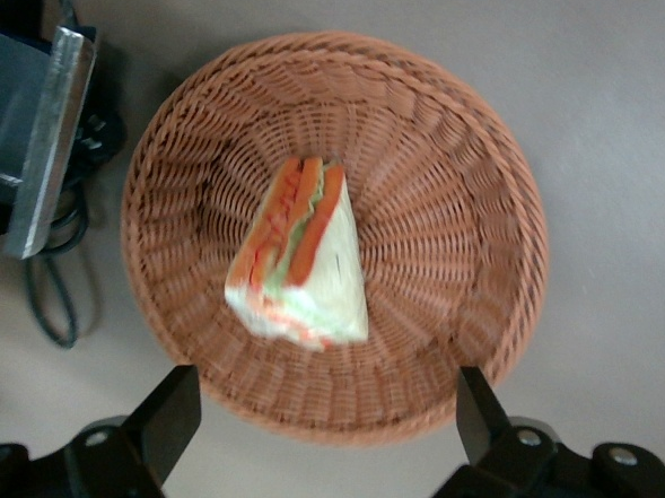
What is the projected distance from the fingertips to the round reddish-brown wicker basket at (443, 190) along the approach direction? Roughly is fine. 0.16 m
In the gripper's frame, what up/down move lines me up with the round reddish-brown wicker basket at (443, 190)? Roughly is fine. Up: 0.06 m
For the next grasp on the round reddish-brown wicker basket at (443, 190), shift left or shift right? Right
